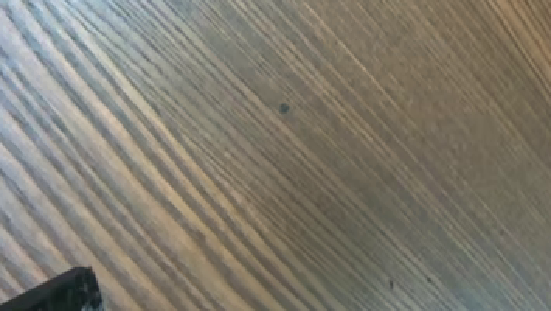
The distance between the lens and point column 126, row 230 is 17 cm.
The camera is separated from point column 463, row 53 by 19 cm.
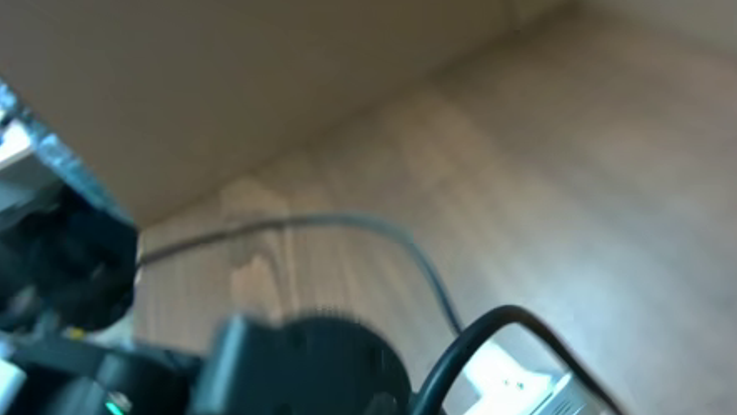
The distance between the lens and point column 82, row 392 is 21 cm.
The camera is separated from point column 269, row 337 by 18 cm.
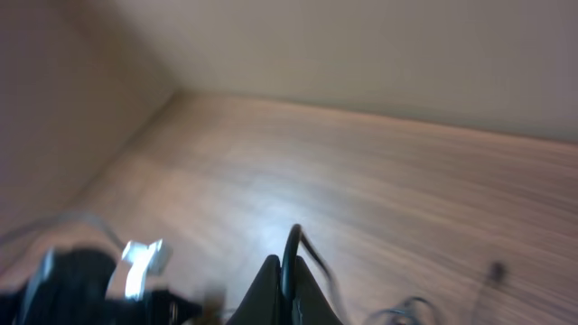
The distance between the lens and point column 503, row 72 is 38 cm.
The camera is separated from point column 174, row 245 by 58 cm.
